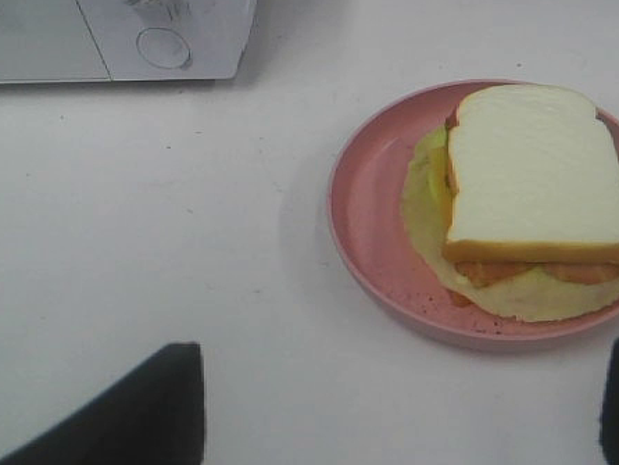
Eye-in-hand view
Looking at the image, is the sandwich at (537, 182) situated on the gripper's left or right?
right

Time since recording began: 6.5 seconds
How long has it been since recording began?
6.5 seconds

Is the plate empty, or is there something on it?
There is food on it.

Tell me the along-axis distance from the gripper's tips to the sandwich at (537, 182). In mm, please.
277 mm

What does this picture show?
A sandwich made with white bread sits on a pink plate on a white surface, with a grey metallic object at the top left and dark gripper fingers at the bottom edges.

Does the end effector need a leftward or rightward shift to align with the pink plate at (376, 231)?
left

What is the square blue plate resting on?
The plate is round and pink, and it rests on a white surface.

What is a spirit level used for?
Checking whether a surface is level or upright.

